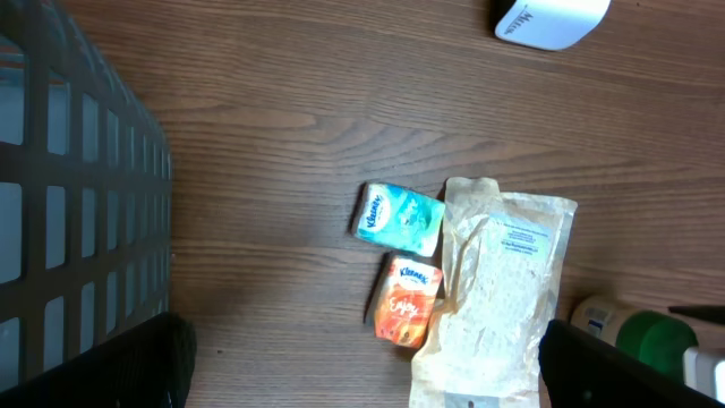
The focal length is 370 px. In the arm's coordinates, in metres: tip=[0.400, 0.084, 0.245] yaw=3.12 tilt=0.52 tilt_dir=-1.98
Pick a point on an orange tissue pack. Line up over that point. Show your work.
Orange tissue pack: pixel (403, 298)
Going straight down, the gripper lands at: (307, 246)
Gap right in the picture ~ 0.084 m
Gap up in the picture ~ -0.046 m
Picture right, in the arm's axes = (cos(yaw), sin(yaw)) = (cos(3.12), sin(3.12)) = (-1.000, 0.022)
Picture up, in the arm's axes = (-sin(yaw), cos(yaw)) = (-0.022, -1.000)
Move = gap right * picture right + gap up * picture up = 0.084 * (-1.000, 0.022) + (-0.046) * (-0.022, -1.000) = (-0.083, 0.048) m
Target = tip + move = (0.400, 0.084) + (-0.083, 0.048) = (0.317, 0.132) m
Distance to move = sqrt((-0.083)**2 + 0.048**2) = 0.096 m
Lined up before the move (within 0.02 m)? 0.096 >= 0.02, so no
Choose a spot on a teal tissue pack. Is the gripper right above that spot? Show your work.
Teal tissue pack: pixel (399, 217)
Going straight down, the gripper lands at: (307, 246)
Gap right in the picture ~ 0.078 m
Gap up in the picture ~ 0.028 m
Picture right, in the arm's axes = (cos(yaw), sin(yaw)) = (cos(3.12), sin(3.12)) = (-1.000, 0.022)
Picture up, in the arm's axes = (-sin(yaw), cos(yaw)) = (-0.022, -1.000)
Move = gap right * picture right + gap up * picture up = 0.078 * (-1.000, 0.022) + 0.028 * (-0.022, -1.000) = (-0.079, -0.026) m
Target = tip + move = (0.400, 0.084) + (-0.079, -0.026) = (0.321, 0.058) m
Distance to move = sqrt((-0.079)**2 + (-0.026)**2) = 0.083 m
Lined up (within 0.02 m)? 0.083 >= 0.02, so no
